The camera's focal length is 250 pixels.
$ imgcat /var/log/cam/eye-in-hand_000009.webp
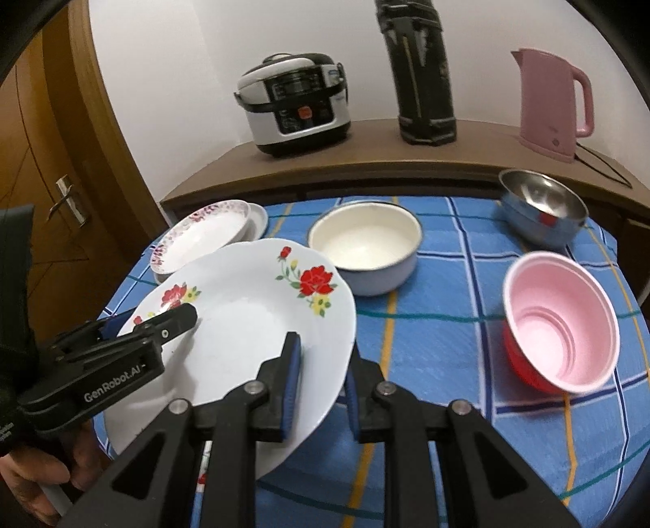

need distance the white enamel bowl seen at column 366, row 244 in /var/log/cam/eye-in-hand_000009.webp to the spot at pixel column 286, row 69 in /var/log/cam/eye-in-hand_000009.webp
34.2cm

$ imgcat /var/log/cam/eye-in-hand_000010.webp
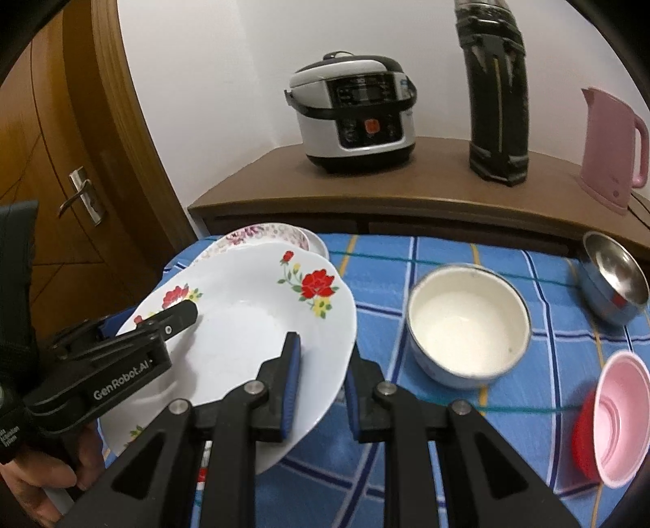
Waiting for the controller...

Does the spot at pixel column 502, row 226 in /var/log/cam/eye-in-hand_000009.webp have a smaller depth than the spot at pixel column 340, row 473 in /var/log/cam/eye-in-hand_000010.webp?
no

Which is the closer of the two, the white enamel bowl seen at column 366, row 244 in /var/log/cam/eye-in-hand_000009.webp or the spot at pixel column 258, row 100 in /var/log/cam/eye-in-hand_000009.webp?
the white enamel bowl seen at column 366, row 244 in /var/log/cam/eye-in-hand_000009.webp

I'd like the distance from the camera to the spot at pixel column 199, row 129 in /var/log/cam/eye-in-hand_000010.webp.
44.7cm

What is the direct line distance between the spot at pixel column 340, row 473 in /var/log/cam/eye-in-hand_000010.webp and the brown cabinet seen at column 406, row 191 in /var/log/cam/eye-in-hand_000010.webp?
32.9cm

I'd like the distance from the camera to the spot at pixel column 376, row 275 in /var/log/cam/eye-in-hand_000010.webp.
27.0cm

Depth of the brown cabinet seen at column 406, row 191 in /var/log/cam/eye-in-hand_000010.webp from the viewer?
31.2cm

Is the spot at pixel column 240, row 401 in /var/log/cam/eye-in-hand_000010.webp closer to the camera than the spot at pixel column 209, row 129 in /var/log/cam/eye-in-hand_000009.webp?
yes

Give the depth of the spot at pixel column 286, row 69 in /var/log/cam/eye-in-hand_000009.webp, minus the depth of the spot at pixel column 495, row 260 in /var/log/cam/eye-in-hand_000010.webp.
7.1cm

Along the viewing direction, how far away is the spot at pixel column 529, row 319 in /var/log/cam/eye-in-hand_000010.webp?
13.7cm

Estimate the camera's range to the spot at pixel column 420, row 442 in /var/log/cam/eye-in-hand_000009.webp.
5.2cm

